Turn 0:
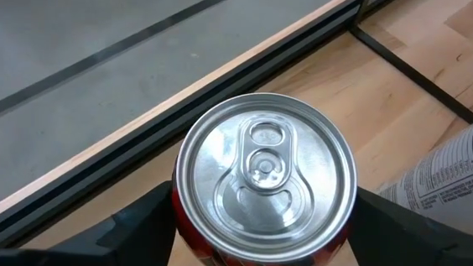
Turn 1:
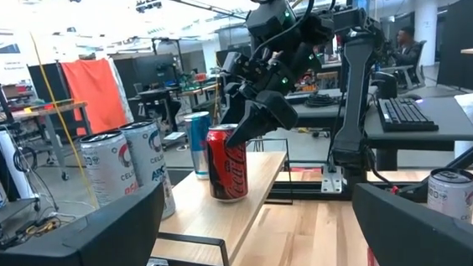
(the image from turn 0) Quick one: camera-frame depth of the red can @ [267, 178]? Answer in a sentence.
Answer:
In camera coordinates, the red can @ [267, 178] has a depth of 7.7 cm.
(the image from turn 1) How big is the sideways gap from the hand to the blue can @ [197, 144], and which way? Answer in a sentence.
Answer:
Taken left-right from the claw, the blue can @ [197, 144] is located 8.6 cm left.
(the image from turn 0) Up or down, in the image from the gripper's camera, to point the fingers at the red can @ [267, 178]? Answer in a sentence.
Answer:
To be aimed dead at the red can @ [267, 178], I should move in my camera view up.
